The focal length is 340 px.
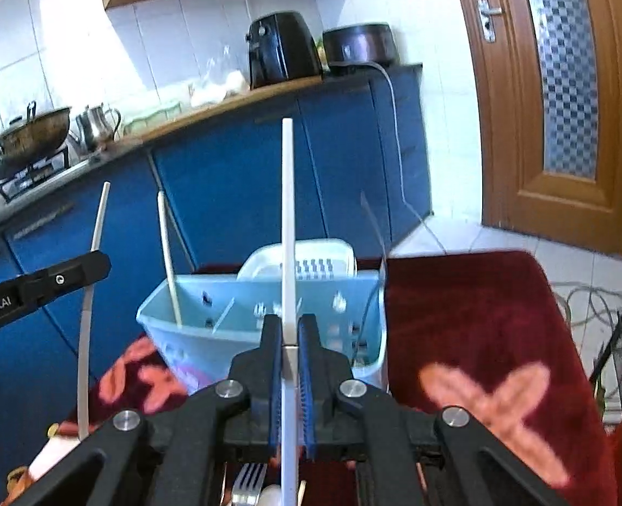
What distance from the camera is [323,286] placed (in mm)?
247

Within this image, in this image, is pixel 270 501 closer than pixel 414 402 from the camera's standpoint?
Yes

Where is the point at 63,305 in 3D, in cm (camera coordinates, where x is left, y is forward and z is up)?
(54.6, 58.6, -12.3)

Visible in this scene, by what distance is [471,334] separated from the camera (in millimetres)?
330

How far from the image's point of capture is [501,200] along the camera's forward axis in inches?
53.07

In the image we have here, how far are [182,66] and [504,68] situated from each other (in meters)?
1.291

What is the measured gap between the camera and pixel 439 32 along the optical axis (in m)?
1.142

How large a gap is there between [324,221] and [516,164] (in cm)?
89.8

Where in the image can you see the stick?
[288, 211]

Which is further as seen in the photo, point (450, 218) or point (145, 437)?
point (450, 218)

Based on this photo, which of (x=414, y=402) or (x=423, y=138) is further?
(x=423, y=138)

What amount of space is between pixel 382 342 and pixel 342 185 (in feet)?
3.151

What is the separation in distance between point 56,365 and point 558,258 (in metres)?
1.780

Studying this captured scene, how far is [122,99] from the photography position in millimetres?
968

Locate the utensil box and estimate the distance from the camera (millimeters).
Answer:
(199, 341), 219 millimeters

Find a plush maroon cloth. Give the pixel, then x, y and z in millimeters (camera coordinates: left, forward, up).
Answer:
(465,314), at (-182, 358, -72)

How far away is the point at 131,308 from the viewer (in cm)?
71.5

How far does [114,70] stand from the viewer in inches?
35.70

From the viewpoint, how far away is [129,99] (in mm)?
987

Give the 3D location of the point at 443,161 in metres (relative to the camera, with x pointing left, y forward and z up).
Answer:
(-0.653, 1.501, 0.439)
